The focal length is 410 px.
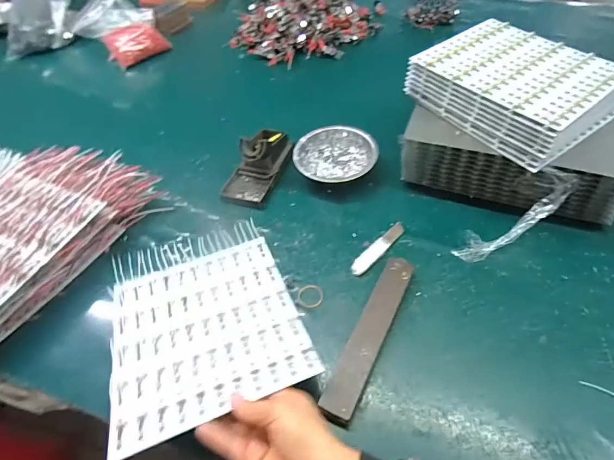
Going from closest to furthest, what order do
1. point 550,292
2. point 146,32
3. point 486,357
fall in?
point 486,357 → point 550,292 → point 146,32

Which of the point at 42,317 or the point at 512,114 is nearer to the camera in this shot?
the point at 512,114

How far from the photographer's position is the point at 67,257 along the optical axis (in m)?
0.56

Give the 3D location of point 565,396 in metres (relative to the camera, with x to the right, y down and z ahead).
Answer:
(0.266, 0.170, 0.408)

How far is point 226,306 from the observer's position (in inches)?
19.73

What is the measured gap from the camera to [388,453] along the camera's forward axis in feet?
1.30

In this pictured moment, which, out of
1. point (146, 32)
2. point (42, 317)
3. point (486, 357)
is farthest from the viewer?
point (146, 32)

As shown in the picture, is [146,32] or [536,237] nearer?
[536,237]

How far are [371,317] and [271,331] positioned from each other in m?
0.11

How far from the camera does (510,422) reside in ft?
1.30

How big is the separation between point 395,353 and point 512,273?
191 mm

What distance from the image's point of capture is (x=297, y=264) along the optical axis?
55.1cm

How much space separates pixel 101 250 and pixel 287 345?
317 mm

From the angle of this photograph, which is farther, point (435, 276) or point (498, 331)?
point (435, 276)

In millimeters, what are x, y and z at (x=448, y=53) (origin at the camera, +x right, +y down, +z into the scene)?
(207, -258, 575)

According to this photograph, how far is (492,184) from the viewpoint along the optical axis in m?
0.57

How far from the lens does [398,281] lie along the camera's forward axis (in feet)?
1.63

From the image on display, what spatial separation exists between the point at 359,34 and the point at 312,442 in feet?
2.96

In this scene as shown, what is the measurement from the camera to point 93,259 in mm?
590

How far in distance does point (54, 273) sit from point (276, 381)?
1.093 feet

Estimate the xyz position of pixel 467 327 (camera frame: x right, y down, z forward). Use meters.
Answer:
(0.185, 0.112, 0.464)

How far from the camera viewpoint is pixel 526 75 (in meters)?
0.53

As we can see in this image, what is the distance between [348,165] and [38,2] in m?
0.98
